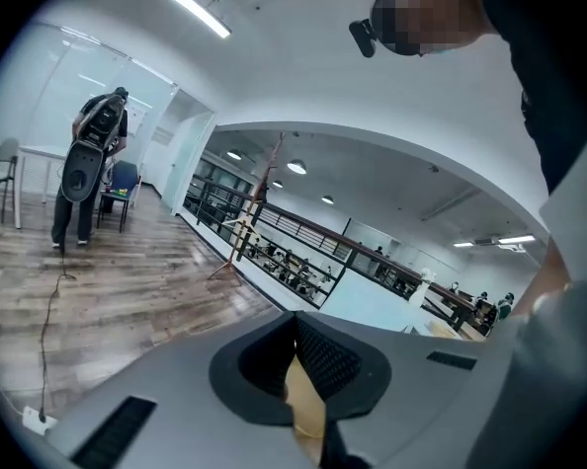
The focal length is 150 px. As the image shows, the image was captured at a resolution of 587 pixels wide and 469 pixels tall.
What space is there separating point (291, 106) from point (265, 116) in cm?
44.5

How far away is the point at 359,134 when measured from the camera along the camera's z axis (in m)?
1.434

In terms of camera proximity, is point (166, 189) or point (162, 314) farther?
point (166, 189)

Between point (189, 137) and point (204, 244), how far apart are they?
2.635 metres

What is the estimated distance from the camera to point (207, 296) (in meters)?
1.156

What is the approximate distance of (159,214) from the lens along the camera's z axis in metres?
2.242

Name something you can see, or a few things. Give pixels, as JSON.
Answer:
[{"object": "tan strip", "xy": [307, 404]}]

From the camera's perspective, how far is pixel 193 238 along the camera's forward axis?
209.9cm

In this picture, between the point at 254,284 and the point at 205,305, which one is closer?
the point at 205,305

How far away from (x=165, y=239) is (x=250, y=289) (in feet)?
4.436

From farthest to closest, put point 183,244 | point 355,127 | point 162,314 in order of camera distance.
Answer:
point 183,244 → point 355,127 → point 162,314

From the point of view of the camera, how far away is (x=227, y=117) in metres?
2.440

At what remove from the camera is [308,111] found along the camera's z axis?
1648 millimetres

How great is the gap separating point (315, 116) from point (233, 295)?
2299mm

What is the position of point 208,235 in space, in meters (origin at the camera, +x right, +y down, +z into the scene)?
(-1.424, 0.011, 2.287)

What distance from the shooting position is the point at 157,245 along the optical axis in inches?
56.13

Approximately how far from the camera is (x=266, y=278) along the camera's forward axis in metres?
1.847

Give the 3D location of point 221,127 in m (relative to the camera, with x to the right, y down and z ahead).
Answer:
(-1.507, -2.278, 2.606)
